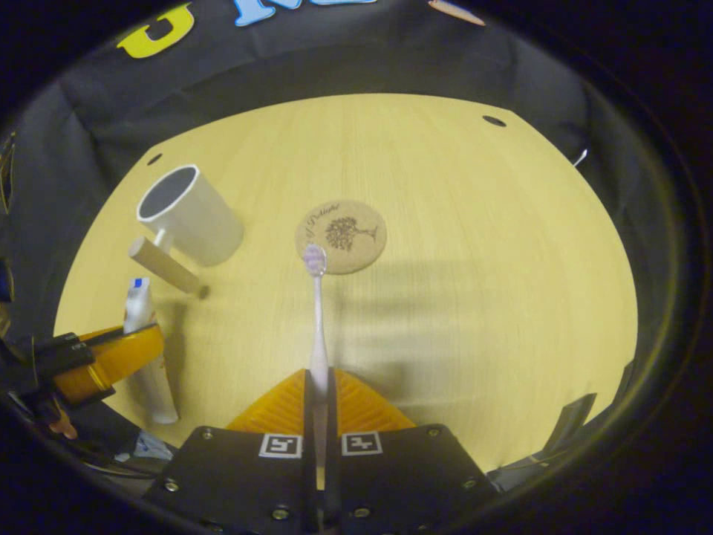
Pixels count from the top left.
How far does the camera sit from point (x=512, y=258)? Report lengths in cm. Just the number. 20.8
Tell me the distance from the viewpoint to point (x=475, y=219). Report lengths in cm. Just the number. 23.4
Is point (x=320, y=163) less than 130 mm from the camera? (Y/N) N
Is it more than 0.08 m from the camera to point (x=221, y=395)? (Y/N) Y
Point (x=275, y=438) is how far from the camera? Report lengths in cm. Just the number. 6.1
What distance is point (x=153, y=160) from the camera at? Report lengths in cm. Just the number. 37.5
